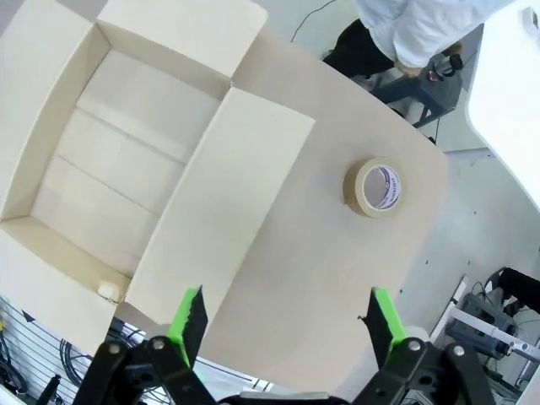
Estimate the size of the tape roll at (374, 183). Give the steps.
True size ≈ 10.4 cm
Edge pixels: (375, 158), (375, 218)
Size in pixels = 218 - 158 = 60 px
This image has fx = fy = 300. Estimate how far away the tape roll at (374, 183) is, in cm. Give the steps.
Depth = focal length · true size / size in pixels = 300 · 10.4 / 60 = 52.0 cm
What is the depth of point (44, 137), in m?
0.383
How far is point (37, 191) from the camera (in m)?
0.431
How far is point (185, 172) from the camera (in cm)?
39.1
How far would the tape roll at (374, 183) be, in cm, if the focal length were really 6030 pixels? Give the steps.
Depth = focal length · true size / size in pixels = 6030 · 10.4 / 60 = 1045.2 cm
